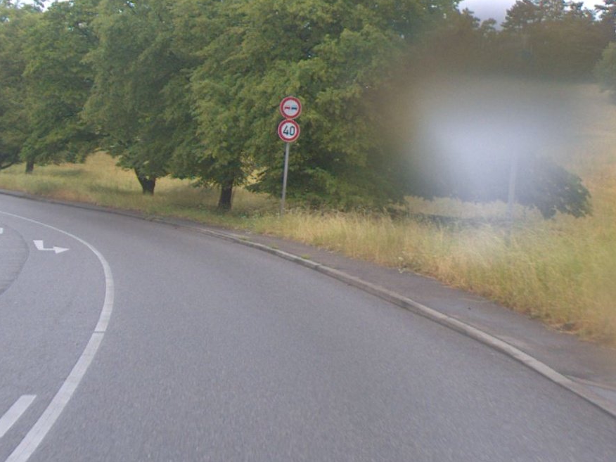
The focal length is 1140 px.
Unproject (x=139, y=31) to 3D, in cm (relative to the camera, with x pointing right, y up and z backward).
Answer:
(-673, 763, -4563)

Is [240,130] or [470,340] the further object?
[240,130]

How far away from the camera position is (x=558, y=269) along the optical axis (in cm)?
1406

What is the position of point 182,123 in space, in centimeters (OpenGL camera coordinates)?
(-490, 401, -4467)

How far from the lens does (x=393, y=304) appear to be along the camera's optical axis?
48.7ft

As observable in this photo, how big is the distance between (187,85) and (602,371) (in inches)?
1428

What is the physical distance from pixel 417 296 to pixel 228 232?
56.0ft

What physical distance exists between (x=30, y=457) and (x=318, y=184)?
28792mm

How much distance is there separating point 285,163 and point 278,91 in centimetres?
221

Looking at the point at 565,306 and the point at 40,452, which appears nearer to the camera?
the point at 40,452

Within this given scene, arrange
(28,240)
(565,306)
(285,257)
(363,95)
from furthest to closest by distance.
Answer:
(363,95) → (28,240) → (285,257) → (565,306)

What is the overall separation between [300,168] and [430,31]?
20.2 ft

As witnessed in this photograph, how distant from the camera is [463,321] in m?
12.7

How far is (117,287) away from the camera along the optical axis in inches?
703

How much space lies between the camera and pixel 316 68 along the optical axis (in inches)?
1357

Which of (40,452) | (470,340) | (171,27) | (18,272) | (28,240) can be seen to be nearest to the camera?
(40,452)

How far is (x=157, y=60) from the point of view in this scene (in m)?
45.1

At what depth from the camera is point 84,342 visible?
11647mm

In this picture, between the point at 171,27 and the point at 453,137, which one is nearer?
the point at 453,137

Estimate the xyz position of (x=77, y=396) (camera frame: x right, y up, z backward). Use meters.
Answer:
(-1.73, -1.18, -8.69)

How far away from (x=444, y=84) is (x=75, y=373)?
28.0m

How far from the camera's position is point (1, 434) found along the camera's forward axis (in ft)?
24.5

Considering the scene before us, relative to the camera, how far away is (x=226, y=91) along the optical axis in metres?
37.9
